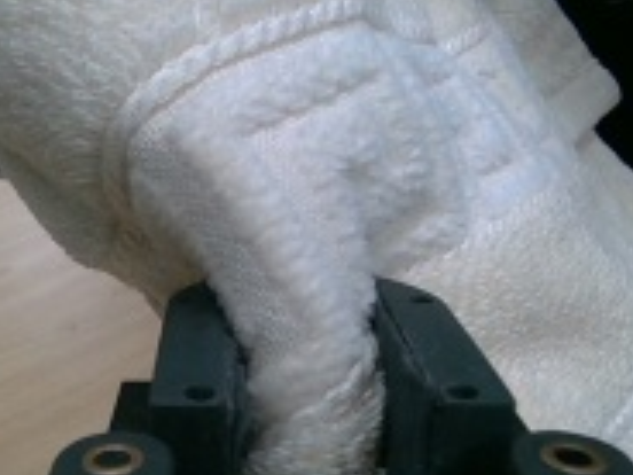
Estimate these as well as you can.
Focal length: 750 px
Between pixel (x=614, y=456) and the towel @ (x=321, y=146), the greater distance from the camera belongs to the towel @ (x=321, y=146).
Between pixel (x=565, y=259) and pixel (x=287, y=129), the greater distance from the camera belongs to pixel (x=565, y=259).
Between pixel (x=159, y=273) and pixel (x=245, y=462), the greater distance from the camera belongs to pixel (x=159, y=273).
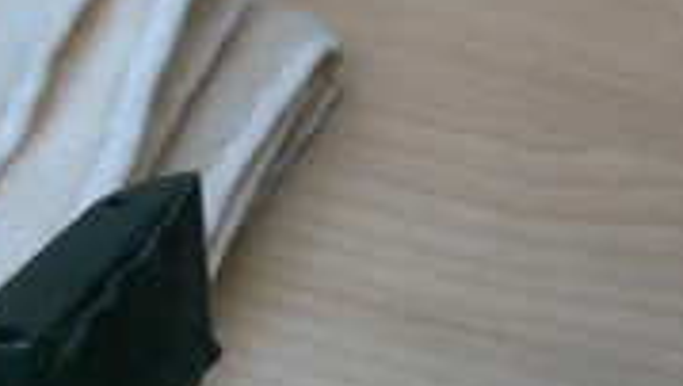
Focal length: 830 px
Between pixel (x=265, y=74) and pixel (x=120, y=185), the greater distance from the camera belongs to pixel (x=265, y=74).
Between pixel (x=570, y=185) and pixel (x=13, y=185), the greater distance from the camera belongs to pixel (x=570, y=185).
